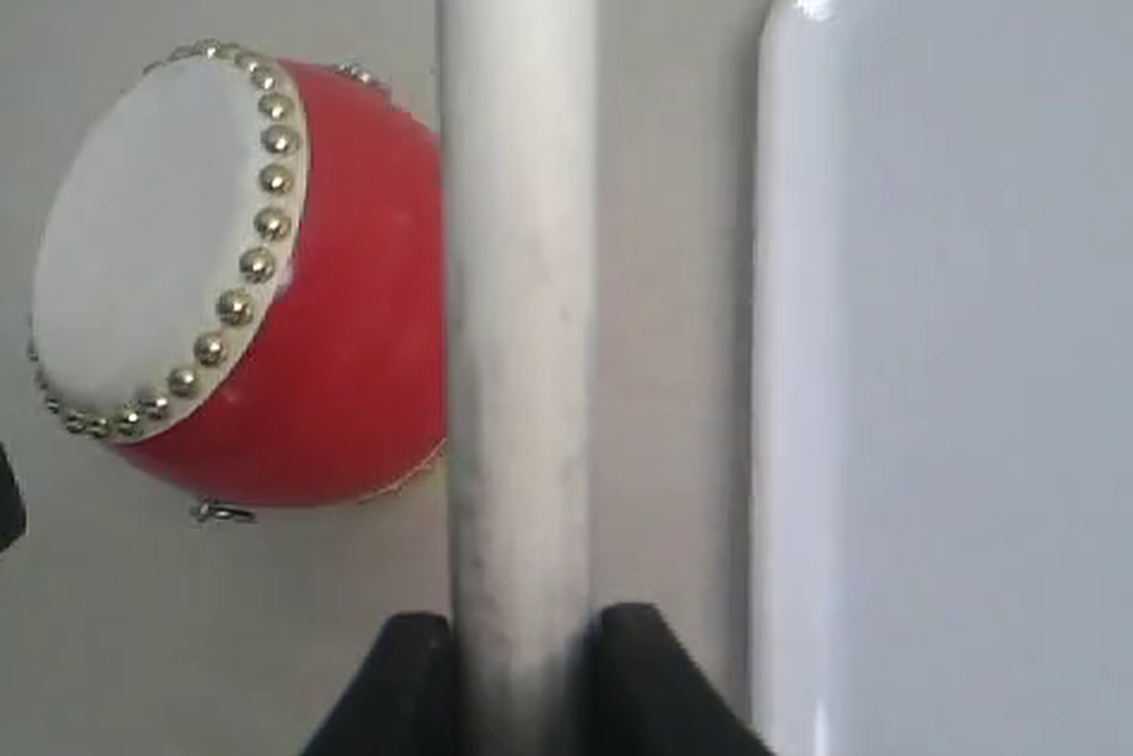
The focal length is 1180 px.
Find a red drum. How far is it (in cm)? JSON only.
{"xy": [340, 324], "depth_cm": 30.0}
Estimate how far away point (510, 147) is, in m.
0.094
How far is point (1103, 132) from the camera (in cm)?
27.6
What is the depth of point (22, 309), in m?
0.585
